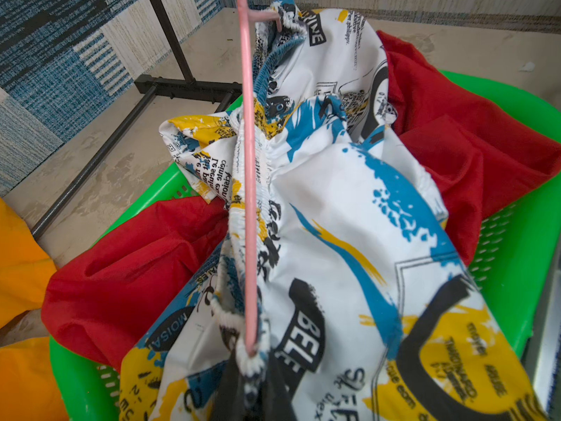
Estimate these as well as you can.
approach-axis distance from the fingertips to the green basket at 521,231: 5.5 centimetres
Up/down to aim the jaws at the green basket at 521,231 (camera frame): up
required lateral move for the green basket at 521,231: right
